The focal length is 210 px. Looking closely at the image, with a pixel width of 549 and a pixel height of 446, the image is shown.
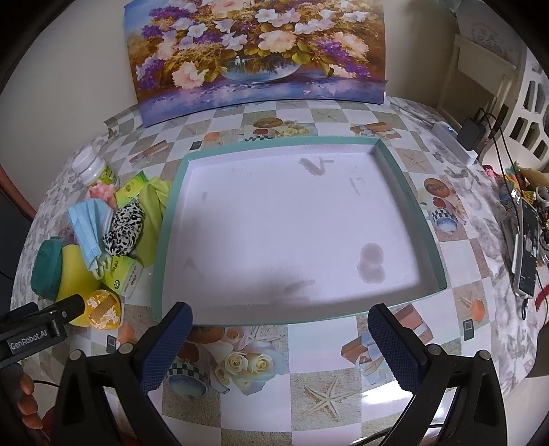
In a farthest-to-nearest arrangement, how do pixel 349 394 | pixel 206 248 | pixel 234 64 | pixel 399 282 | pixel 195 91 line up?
pixel 195 91 > pixel 234 64 > pixel 206 248 > pixel 399 282 > pixel 349 394

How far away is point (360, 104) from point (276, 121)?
0.208 m

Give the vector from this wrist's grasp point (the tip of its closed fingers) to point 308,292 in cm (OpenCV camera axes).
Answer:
(2.9, 1.3, 6.9)

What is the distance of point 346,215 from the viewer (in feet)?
0.774

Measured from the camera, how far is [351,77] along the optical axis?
13.31 inches

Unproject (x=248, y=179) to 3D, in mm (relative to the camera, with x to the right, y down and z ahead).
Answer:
(-40, -83, 271)

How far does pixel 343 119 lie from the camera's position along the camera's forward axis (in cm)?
33.5

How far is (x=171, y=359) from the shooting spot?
0.074 metres

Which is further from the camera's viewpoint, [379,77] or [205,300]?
[379,77]

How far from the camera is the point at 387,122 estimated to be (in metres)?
0.334

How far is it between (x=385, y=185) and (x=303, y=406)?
281mm

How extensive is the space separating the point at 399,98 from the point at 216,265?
1.976 feet

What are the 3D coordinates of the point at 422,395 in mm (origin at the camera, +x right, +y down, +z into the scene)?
(44, 47, 40)

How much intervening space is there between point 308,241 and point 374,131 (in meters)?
0.266

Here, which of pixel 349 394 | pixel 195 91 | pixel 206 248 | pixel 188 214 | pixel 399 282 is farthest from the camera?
pixel 195 91

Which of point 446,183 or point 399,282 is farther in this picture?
point 446,183

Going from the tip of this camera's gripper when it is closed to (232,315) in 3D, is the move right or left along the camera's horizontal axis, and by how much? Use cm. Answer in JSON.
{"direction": "left", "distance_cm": 4.6}

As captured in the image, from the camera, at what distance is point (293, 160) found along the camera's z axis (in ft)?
0.930

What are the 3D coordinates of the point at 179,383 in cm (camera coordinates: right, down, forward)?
(-10.0, 14.4, 16.1)

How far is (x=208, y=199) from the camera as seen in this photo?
261 mm

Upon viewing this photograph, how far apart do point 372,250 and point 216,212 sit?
18.8 centimetres

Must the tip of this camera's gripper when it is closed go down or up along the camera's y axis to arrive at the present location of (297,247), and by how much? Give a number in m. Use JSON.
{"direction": "up", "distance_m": 0.031}

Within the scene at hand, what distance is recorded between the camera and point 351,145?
27.8 centimetres

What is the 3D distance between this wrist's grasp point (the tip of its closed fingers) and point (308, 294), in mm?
76

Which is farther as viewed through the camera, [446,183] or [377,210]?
[446,183]

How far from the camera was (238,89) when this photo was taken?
1.201 feet

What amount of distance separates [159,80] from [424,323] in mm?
649
